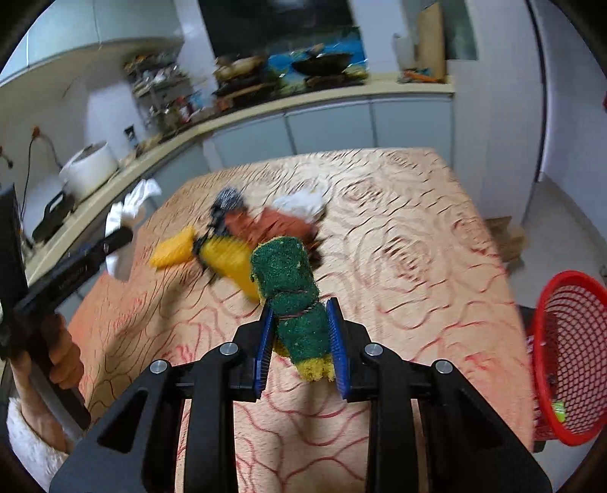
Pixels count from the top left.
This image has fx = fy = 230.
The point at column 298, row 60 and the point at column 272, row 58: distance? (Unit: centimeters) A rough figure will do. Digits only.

42

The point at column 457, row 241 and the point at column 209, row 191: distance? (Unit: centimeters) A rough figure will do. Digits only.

48

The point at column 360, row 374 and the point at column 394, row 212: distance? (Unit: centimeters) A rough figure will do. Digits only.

24

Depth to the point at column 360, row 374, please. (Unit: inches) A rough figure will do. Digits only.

3

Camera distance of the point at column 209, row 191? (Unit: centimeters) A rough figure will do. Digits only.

48

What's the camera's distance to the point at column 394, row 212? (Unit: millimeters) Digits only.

275

